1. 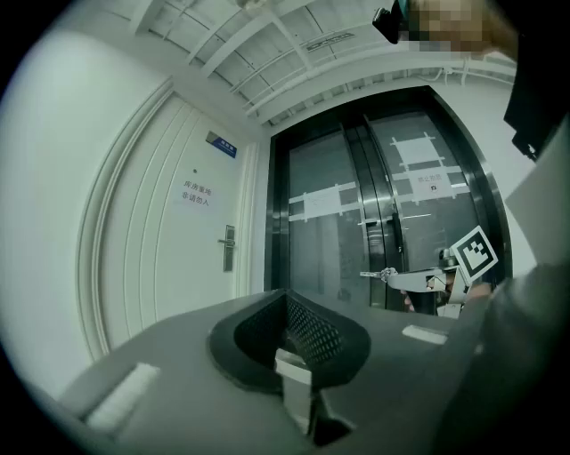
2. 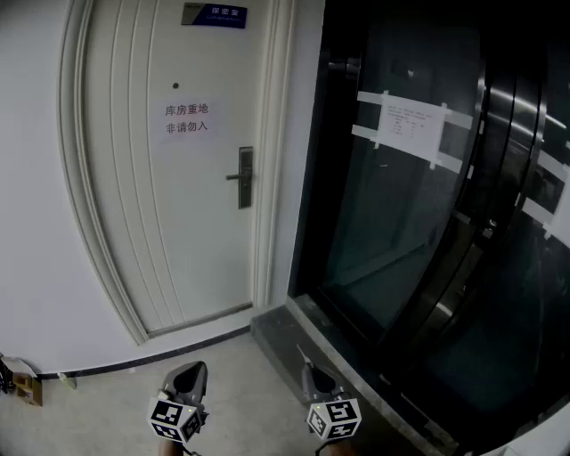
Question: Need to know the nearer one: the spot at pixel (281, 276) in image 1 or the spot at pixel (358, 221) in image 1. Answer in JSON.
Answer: {"answer": "spot at pixel (358, 221) in image 1"}

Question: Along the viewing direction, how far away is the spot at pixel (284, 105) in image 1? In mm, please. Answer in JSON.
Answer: {"answer_mm": 1204}

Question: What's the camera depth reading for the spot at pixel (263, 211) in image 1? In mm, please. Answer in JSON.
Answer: {"answer_mm": 1240}

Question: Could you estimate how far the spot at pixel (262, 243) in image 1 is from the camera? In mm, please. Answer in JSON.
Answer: {"answer_mm": 1166}

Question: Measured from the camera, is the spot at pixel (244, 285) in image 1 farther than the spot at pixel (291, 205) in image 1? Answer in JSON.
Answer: {"answer": false}

